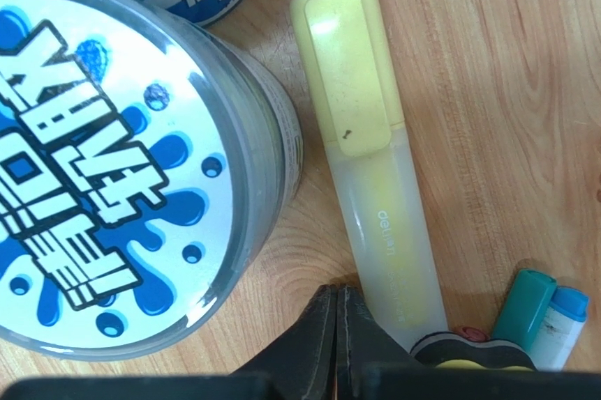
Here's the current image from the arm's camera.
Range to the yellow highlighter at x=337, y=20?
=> approx. 11.2 centimetres
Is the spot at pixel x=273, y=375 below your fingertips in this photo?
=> yes
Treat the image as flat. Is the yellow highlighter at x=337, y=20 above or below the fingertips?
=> above
